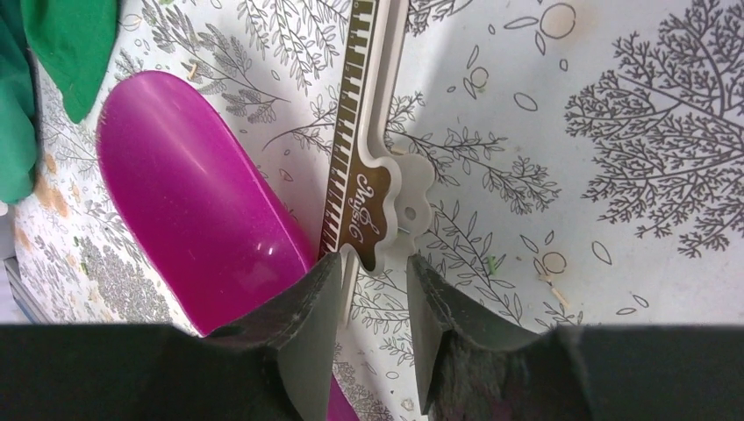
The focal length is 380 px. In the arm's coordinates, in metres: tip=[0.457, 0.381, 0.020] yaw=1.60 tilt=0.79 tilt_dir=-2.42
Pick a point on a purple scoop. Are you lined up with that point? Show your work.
Purple scoop: at (220, 237)
Where the gripper would land if lowered straight down: (373, 261)
Offset right in the image: about -0.077 m
Offset up in the image: about -0.001 m
Image right, in the arm's axes = (cos(yaw), sin(yaw)) = (cos(1.60), sin(1.60)) = (-0.029, 1.000)
Image up, in the arm's axes = (-sin(yaw), cos(yaw)) = (-1.000, -0.029)
Move = offset right * image right + offset up * image up = -0.077 * (-0.029, 1.000) + (-0.001) * (-1.000, -0.029) = (0.003, -0.077) m
New position = tip + move = (0.457, 0.381) + (0.003, -0.077) = (0.460, 0.304) m
Distance to move = sqrt(0.003^2 + (-0.077)^2) = 0.077 m
Lined up (within 0.02 m)? 0.077 >= 0.02, so no
